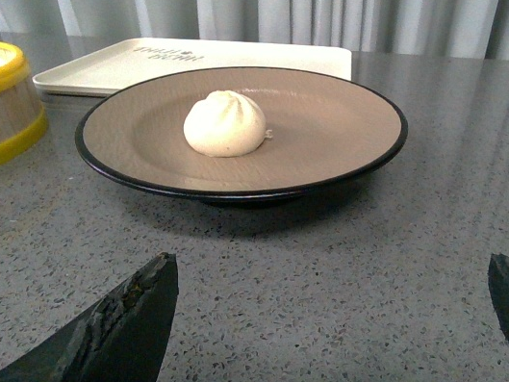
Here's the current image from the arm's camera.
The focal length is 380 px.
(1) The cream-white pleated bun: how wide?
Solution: 0.056 metres
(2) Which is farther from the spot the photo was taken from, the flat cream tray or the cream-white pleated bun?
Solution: the flat cream tray
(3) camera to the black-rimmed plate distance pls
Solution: 0.309 metres
